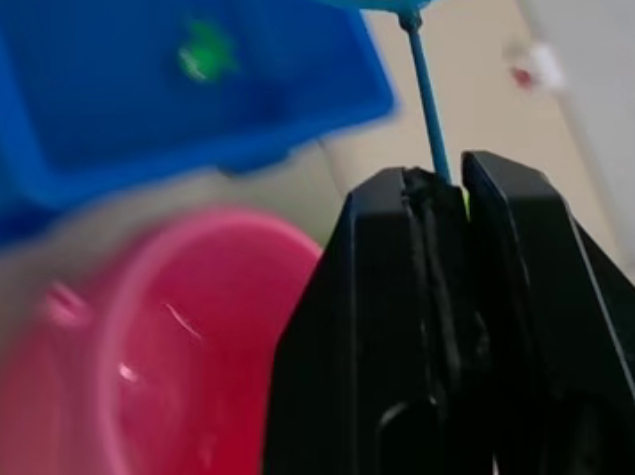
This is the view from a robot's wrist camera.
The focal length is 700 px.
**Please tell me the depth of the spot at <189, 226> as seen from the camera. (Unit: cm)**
The camera is separated from the spot at <189, 226> by 23.0 centimeters.

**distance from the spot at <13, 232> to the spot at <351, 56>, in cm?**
Measured in 3D, the distance from the spot at <13, 232> to the spot at <351, 56> is 17.2 centimeters.

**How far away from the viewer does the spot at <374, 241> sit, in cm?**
The estimated depth of the spot at <374, 241> from the camera is 7.1 centimeters.

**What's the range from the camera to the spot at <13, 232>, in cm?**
The depth of the spot at <13, 232> is 27.7 centimeters.

